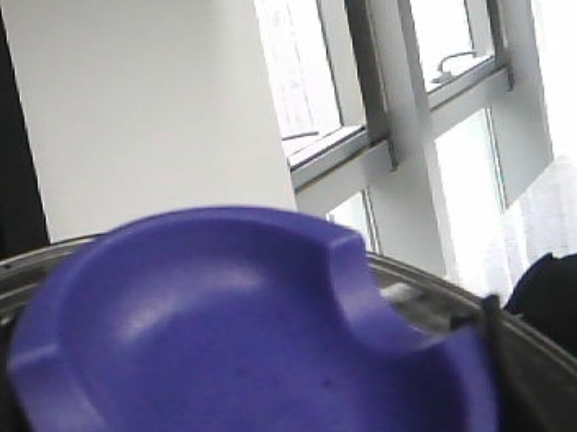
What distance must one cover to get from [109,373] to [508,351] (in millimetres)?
47

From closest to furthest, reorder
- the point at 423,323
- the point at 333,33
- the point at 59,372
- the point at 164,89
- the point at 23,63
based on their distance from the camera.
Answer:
the point at 59,372 → the point at 423,323 → the point at 23,63 → the point at 164,89 → the point at 333,33

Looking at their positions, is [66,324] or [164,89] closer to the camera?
[66,324]

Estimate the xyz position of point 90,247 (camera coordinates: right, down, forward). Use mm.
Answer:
(-26, 4, 106)

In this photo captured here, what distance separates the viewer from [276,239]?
0.110 meters

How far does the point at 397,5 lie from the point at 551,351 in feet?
4.914

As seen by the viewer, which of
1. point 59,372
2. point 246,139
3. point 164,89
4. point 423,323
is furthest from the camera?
point 246,139

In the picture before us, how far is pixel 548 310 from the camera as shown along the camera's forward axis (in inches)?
12.60

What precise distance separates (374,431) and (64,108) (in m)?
0.545

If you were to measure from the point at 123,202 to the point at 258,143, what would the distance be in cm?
19.8

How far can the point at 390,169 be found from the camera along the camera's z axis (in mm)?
1775

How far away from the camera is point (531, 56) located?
240.5 centimetres

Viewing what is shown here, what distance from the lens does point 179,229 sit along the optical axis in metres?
0.111

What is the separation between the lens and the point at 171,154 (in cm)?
70.0

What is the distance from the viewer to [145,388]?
9.9 centimetres

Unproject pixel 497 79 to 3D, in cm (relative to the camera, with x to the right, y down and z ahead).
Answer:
(61.5, -40.4, 236.9)

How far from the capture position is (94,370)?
0.319ft

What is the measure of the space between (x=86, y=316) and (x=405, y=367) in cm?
3.9

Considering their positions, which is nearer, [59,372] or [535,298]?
[59,372]

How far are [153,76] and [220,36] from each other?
10.5 cm

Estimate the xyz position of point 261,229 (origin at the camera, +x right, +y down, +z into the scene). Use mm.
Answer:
(-4, 2, 111)

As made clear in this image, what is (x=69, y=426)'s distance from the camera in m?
0.086

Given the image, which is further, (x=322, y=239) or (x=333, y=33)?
(x=333, y=33)
